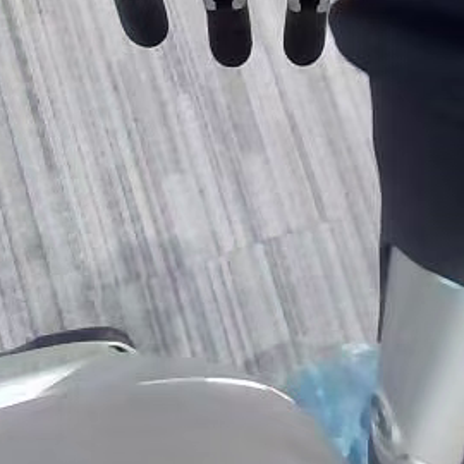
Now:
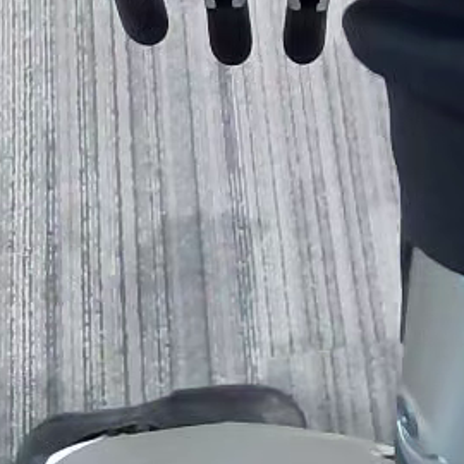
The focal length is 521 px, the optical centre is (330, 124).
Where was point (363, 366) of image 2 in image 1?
[174, 287]
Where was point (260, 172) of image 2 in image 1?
[77, 170]
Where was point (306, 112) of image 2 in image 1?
[108, 120]
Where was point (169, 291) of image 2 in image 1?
[19, 265]
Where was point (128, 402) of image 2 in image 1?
[1, 345]
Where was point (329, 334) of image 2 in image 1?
[146, 271]
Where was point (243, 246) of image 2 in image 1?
[72, 224]
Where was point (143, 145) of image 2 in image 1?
out of view
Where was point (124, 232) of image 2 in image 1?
out of view
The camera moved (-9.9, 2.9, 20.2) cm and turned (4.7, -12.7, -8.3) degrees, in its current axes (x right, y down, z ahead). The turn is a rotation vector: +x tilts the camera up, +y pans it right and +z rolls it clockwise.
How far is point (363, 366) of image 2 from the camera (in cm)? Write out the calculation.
In image 1: (174, 287)
Lens distortion: small
With the camera's turn undone = (174, 287) rotated by (-4.7, 12.7, 8.3) degrees = (267, 311)
Disparity in x = 267 − 363 = -96 px
Pixels from centre = 267 − 330 = -63 px
Depth = (focal length × move right − pixels from centre × move ahead) / disparity = (521 × (-9.9) − (-63) × 20.2) / (-96) = (-5157.9 − (-1272.6)) / (-96) = -3885.3 / (-96) = 40.5 cm
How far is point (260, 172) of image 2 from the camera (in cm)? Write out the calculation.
In image 1: (77, 170)
Lens distortion: small
With the camera's turn undone = (77, 170) rotated by (-4.7, 12.7, 8.3) degrees = (200, 182)
Disparity in x = 200 − 260 = -60 px
Pixels from centre = 200 − 330 = -130 px
Depth = (focal length × move right − pixels from centre × move ahead) / disparity = (521 × (-9.9) − (-130) × 20.2) / (-60) = (-5157.9 − (-2626)) / (-60) = -2531.9 / (-60) = 42.2 cm
